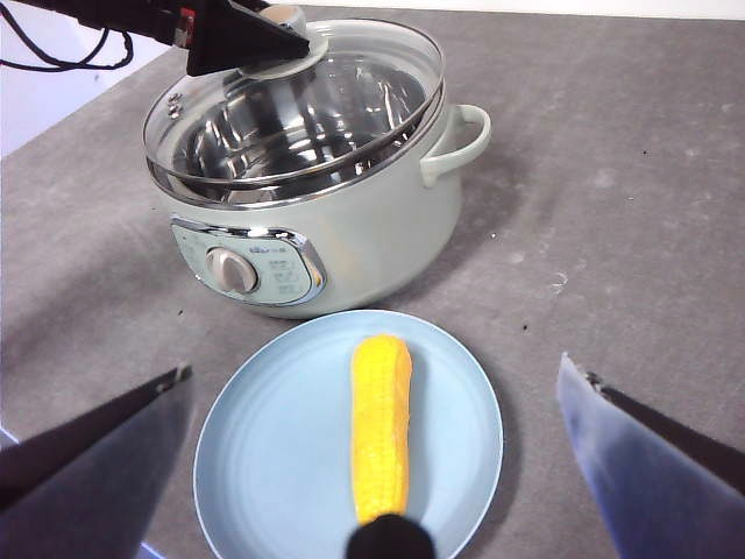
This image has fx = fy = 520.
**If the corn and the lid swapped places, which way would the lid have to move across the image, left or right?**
right

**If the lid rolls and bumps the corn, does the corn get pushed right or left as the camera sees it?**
right

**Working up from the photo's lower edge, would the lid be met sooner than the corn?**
no

